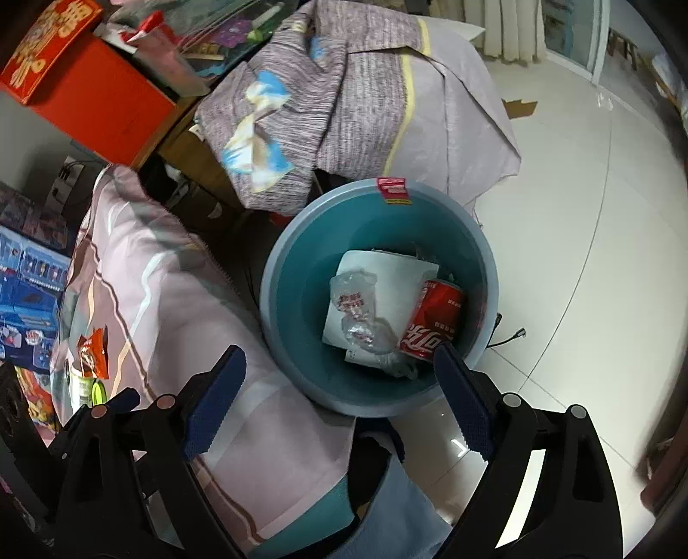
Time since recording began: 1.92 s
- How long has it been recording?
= 1.92 s
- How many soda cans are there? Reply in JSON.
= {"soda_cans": 1}
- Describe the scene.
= A round teal bin holding a red can, clear plastic and some white trash sits in a cluttered room, seen from above. Pale patterned bedding lies to the left and a grey cloth is draped behind the bin. Two dark gripper fingers reach in from the bottom of the view.
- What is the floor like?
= Glossy white tiles
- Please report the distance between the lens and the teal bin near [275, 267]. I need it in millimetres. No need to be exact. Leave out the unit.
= 283
